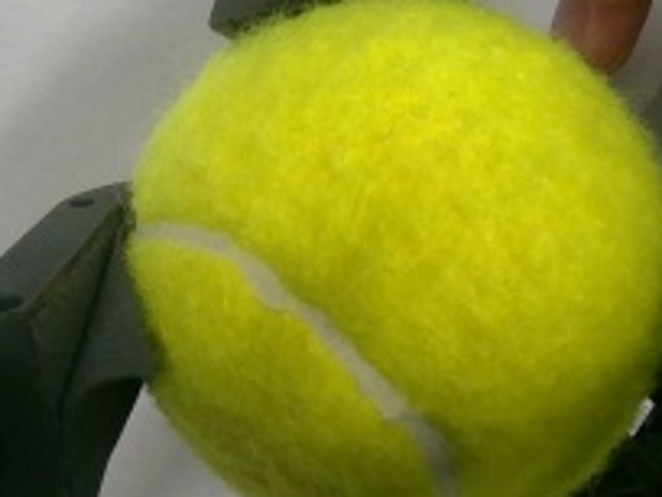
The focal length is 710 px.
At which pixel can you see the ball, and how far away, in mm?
(404, 274), 61 mm

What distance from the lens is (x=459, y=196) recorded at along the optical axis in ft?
0.21

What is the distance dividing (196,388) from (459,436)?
0.03m

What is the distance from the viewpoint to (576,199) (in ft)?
0.21

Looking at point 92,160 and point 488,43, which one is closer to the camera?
point 488,43

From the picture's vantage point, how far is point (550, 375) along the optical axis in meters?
0.07

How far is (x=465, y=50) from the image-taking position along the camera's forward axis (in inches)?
2.74

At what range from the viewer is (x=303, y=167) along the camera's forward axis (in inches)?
2.58

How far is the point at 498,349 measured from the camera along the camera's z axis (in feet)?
0.20

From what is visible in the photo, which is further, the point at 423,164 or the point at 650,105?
the point at 650,105

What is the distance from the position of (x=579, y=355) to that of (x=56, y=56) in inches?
4.98

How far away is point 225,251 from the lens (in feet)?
0.22

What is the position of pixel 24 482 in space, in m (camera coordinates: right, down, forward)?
(-0.033, 0.025, 0.075)

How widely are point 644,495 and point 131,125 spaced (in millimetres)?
121

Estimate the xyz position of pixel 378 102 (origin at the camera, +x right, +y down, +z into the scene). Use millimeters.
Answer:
(5, -14, 68)

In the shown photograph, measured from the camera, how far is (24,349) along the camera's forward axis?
69mm

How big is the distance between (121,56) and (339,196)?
0.347ft

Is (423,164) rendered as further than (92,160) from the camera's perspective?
No
